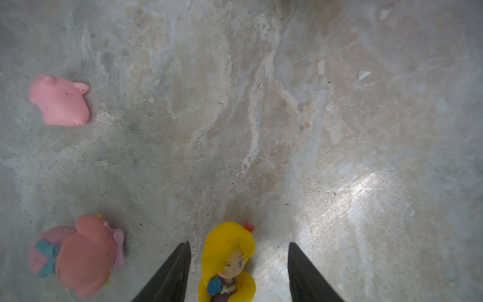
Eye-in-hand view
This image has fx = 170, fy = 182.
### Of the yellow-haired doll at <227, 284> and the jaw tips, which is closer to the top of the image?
The jaw tips are closer to the top edge than the yellow-haired doll at <227, 284>.

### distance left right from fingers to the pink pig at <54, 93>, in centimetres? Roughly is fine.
15 cm left to line up with the pink pig at <54, 93>.

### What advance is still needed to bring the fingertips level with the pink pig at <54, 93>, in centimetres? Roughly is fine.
The pink pig at <54, 93>: 8 cm.

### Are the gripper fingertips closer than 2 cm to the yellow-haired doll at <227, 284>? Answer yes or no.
No

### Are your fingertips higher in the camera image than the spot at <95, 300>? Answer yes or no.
Yes.

